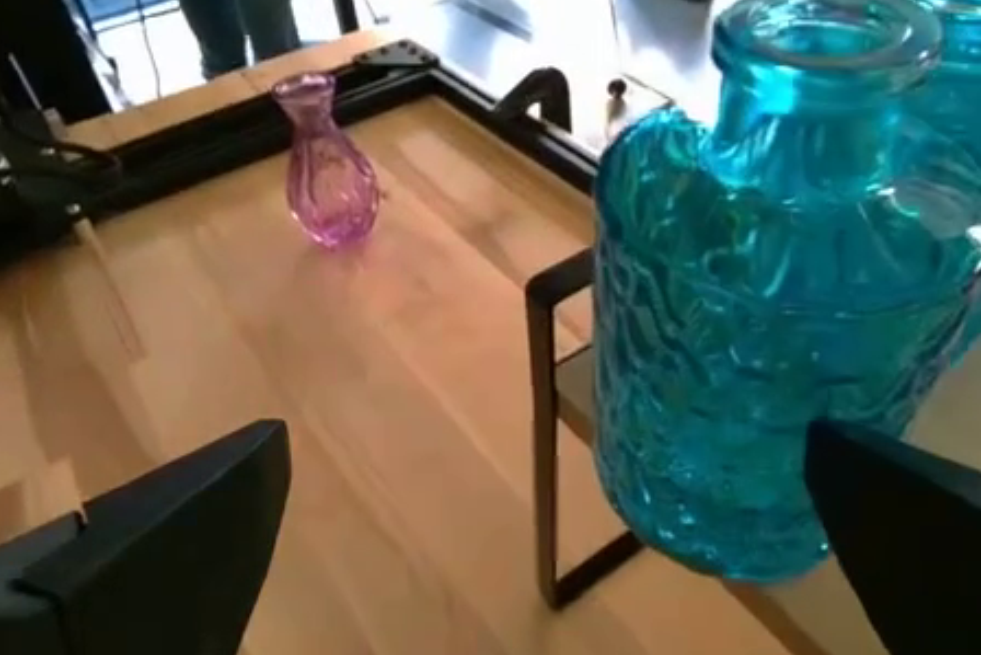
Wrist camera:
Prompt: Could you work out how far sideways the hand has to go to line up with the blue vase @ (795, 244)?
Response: 1.3 in right

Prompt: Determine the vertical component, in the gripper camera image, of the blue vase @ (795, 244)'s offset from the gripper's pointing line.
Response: 1.2 in up

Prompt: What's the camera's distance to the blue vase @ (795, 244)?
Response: 3.9 in

